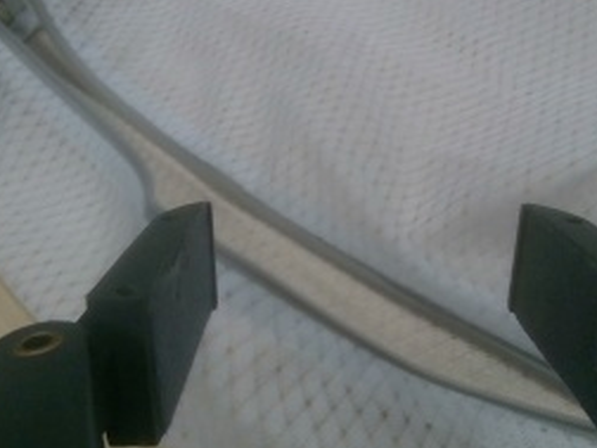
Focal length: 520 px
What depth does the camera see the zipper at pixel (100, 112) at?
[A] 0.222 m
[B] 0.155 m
[A] 0.222 m
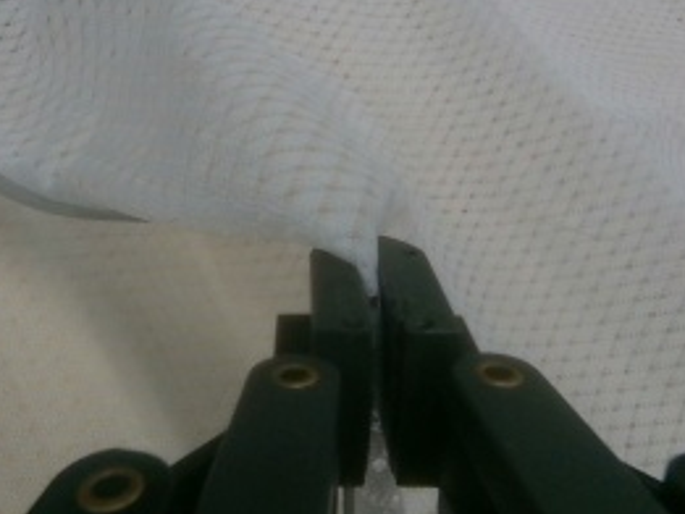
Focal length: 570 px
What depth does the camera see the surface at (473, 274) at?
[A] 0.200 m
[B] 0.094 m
[A] 0.200 m
